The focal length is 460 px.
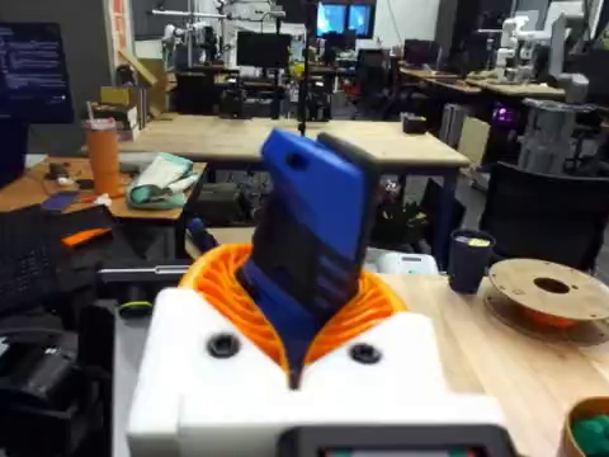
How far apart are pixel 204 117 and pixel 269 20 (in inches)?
118.18

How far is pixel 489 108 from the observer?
16.085 ft

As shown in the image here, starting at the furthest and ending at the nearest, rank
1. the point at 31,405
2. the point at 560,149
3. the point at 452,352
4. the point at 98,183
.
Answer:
1. the point at 560,149
2. the point at 98,183
3. the point at 452,352
4. the point at 31,405

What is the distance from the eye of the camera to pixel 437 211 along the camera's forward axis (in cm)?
251.9

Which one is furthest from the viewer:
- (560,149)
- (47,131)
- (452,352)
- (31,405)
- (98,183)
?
(560,149)

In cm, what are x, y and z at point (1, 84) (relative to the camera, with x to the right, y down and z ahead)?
(-121.7, -58.0, 179.1)

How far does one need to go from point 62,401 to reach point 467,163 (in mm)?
2212

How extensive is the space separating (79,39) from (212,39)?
2.289 m

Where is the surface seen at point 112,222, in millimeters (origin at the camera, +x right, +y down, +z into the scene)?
(-444, -13, 1047)

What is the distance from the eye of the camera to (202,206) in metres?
2.830

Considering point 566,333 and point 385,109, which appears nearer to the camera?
point 566,333

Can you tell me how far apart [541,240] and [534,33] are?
12.393 feet

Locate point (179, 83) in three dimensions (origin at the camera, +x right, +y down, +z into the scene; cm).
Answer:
(-110.1, -127.9, 400.6)

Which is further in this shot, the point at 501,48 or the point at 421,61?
the point at 421,61

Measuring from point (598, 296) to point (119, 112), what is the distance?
2353 mm

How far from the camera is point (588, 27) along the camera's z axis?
423.9cm

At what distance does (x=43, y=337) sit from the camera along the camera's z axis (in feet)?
1.251

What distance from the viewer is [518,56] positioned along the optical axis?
5.003 meters

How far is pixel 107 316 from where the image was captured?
0.944 ft

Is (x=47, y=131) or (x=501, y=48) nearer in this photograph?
(x=47, y=131)

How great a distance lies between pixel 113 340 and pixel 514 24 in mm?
5802

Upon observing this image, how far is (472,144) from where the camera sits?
4.464m

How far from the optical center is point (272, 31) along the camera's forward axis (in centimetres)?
553.0
